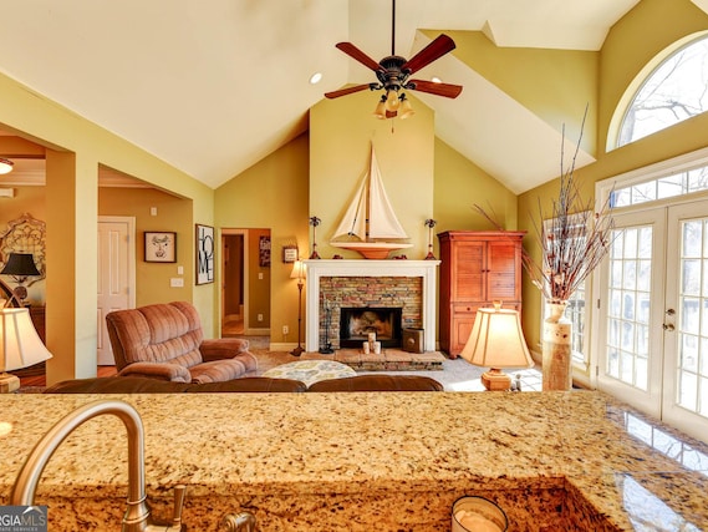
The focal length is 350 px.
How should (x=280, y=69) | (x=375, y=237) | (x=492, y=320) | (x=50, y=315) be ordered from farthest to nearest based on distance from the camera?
1. (x=375, y=237)
2. (x=280, y=69)
3. (x=50, y=315)
4. (x=492, y=320)

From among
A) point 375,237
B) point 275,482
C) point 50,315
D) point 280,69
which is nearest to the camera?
point 275,482

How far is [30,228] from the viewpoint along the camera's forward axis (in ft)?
15.0

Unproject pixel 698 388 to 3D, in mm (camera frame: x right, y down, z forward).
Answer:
(2596, 915, 2548)

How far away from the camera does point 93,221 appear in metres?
2.87

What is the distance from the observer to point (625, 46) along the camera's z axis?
10.8 ft

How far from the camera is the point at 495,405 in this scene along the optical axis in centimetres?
106

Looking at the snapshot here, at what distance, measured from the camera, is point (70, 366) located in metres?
2.68

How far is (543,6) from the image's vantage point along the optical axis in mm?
3257

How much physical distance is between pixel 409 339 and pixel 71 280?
3.72 meters

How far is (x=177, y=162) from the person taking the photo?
4102mm

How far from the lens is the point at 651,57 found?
3000 millimetres

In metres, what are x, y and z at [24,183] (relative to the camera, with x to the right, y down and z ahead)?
(-4.12, -1.03, 4.55)

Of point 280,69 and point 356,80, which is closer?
point 280,69

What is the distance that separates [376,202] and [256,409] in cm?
417

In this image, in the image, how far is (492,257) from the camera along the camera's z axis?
16.1 feet

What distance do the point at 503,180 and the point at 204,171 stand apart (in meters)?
4.36

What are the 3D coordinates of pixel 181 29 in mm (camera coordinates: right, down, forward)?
(-1212, -1667, 2517)

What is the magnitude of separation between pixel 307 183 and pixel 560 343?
4.59 meters

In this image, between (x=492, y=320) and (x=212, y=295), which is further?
(x=212, y=295)

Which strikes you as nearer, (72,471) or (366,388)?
(72,471)

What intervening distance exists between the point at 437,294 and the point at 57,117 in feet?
15.6

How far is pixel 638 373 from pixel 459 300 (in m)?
2.19
